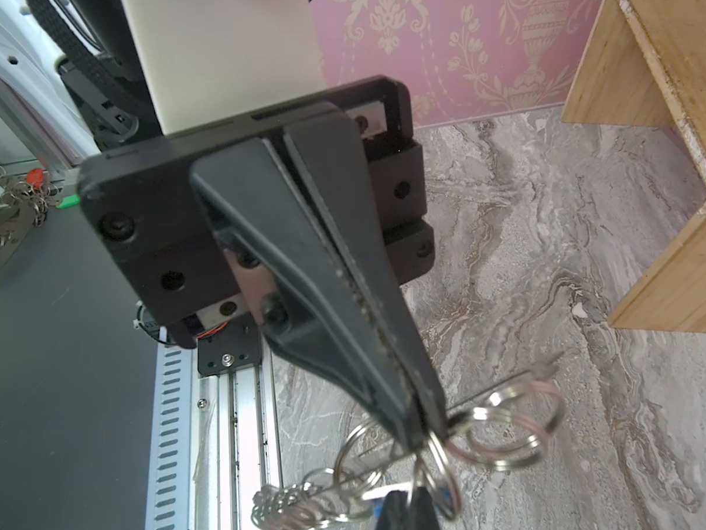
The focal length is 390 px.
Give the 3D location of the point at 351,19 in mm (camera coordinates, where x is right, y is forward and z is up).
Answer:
(3, 618, 345)

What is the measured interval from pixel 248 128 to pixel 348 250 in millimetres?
49

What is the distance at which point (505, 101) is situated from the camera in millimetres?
754

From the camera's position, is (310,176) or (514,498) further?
(514,498)

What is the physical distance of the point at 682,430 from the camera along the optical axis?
1.248ft

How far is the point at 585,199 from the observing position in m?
0.572

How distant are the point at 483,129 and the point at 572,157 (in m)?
0.157

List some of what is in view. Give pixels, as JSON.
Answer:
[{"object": "loose rings", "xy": [503, 429]}, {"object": "keys", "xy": [379, 498]}]

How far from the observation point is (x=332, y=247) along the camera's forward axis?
90mm

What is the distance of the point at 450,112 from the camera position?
2.487ft

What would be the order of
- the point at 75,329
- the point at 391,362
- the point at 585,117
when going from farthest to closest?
1. the point at 585,117
2. the point at 75,329
3. the point at 391,362

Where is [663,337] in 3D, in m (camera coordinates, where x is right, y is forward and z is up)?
(0.385, 0.439, -0.084)

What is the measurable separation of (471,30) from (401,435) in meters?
0.720

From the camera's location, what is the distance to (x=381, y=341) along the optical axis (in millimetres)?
77

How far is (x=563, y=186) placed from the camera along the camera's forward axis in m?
0.590

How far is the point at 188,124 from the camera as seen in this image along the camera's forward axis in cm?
12.6

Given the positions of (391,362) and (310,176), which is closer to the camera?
(391,362)

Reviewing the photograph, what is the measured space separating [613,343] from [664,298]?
78mm
